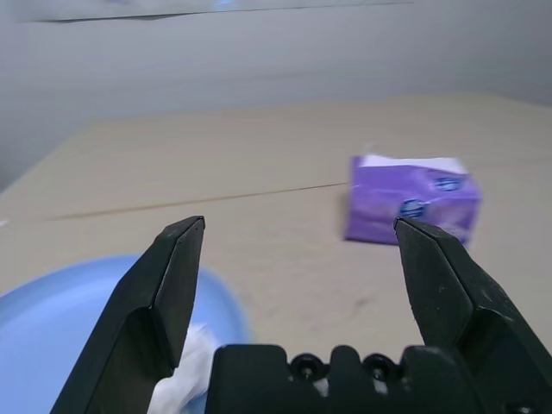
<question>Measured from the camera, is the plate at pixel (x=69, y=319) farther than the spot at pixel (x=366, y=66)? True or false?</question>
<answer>False.</answer>
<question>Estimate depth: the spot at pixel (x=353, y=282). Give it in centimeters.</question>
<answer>29.0 cm, roughly.</answer>
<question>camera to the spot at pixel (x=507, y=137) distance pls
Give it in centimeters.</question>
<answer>The spot at pixel (x=507, y=137) sits about 61.2 cm away.</answer>
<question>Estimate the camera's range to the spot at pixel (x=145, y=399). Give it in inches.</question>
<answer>It's roughly 3.0 in from the lens.</answer>
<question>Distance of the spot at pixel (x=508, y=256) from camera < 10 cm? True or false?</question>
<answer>False.</answer>
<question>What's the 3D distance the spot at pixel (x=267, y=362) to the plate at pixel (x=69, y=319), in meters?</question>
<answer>That's roughly 0.245 m.</answer>
